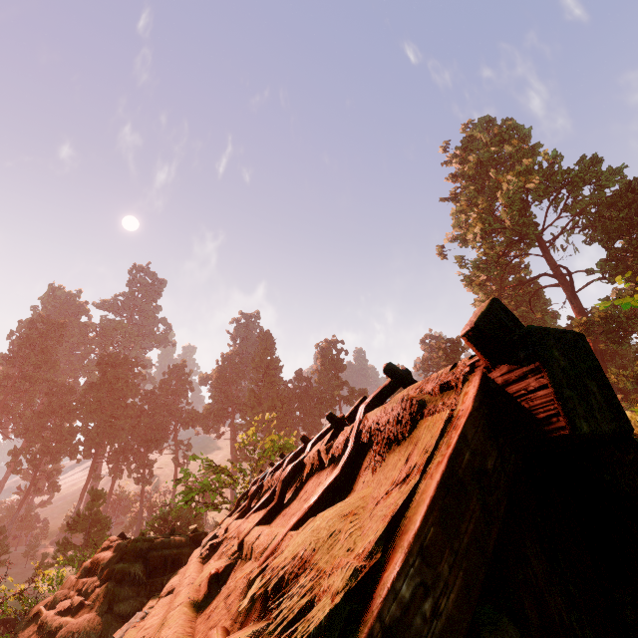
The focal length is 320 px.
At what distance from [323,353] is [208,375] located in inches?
983

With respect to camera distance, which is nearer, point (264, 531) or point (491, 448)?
point (491, 448)

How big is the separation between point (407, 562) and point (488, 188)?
148 ft

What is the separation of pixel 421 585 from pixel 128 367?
6602cm

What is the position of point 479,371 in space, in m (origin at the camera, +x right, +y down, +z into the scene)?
(0.99, 0.32, 1.96)

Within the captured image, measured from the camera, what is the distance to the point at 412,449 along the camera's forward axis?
196 centimetres

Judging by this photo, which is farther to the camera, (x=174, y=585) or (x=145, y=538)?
(x=145, y=538)

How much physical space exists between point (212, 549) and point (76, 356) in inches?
3186

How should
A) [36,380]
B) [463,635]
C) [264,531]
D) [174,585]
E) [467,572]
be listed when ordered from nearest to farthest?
[463,635]
[467,572]
[264,531]
[174,585]
[36,380]

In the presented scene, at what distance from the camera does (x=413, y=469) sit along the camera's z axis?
1729mm

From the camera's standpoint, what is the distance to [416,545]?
1298mm

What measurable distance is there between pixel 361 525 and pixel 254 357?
67.6 meters

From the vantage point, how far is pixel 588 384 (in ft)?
5.12

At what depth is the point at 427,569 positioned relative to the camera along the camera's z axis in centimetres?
127

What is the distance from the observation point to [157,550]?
12.4m

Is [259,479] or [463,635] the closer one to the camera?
[463,635]

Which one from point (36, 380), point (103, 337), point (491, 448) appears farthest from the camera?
point (103, 337)

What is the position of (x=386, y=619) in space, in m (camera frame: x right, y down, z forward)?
(0.24, 1.08, 1.14)

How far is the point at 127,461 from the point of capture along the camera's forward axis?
167 ft

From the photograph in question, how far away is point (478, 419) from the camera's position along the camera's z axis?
1.72 m

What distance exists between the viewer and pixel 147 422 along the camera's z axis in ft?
175

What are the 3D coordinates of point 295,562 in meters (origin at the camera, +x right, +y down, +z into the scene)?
(-0.12, 1.27, 1.66)

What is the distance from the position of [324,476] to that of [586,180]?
3978cm
